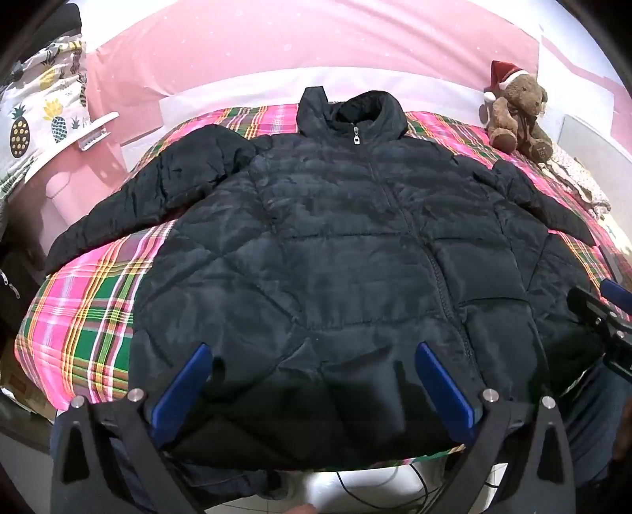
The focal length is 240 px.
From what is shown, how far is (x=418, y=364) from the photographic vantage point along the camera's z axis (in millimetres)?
109

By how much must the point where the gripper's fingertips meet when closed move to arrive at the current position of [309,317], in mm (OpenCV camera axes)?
(-2, -2, 44)

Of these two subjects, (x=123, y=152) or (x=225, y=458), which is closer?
(x=225, y=458)

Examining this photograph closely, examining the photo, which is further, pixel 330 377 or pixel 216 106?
pixel 216 106

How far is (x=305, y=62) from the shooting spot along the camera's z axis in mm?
641

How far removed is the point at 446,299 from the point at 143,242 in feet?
1.160

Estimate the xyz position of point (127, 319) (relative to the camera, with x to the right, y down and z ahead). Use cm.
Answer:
(-18.6, 4.8, 19.0)

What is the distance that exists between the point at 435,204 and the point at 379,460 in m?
0.280

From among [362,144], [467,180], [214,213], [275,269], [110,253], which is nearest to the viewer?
[275,269]

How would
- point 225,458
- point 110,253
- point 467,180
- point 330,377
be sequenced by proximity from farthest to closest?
1. point 467,180
2. point 110,253
3. point 330,377
4. point 225,458

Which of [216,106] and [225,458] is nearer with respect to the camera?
[225,458]

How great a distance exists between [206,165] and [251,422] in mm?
330

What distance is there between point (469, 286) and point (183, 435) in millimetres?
242

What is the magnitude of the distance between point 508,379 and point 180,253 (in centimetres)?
28.0

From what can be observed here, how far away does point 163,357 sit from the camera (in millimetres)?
126

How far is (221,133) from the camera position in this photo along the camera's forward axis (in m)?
0.338

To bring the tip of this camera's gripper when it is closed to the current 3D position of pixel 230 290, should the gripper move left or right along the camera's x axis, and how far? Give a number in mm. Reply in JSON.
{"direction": "left", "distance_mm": 58}

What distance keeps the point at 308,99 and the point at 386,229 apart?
448 mm

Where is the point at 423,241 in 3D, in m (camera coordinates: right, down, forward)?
(0.110, -0.030, 0.220)

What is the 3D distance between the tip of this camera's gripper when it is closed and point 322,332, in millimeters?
38

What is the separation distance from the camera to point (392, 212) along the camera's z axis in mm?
250

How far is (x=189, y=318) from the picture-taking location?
5.70 inches

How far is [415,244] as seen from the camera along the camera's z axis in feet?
0.697

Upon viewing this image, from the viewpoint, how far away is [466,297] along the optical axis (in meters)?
0.175

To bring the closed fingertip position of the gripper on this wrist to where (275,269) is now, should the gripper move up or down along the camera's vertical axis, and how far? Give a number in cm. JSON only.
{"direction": "up", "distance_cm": 3.7}

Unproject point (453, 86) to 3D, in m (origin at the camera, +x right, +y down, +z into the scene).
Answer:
(0.578, -0.760, 0.649)

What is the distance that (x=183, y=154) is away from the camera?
0.318 meters
